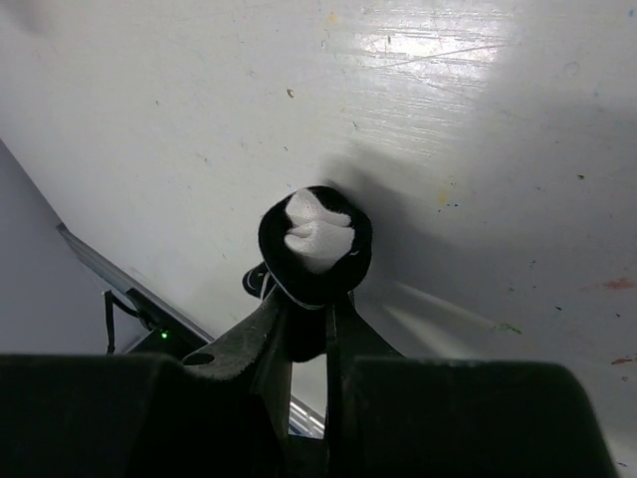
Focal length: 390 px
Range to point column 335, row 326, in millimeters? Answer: Close to 95 mm.
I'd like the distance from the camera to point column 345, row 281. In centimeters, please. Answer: 12.0 cm from the camera.
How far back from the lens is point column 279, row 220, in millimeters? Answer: The depth is 126 mm.
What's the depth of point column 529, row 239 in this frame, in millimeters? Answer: That's 102 mm.
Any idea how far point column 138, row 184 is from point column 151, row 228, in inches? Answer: Approximately 2.0 in.
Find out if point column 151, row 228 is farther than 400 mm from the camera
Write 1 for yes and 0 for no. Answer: 0
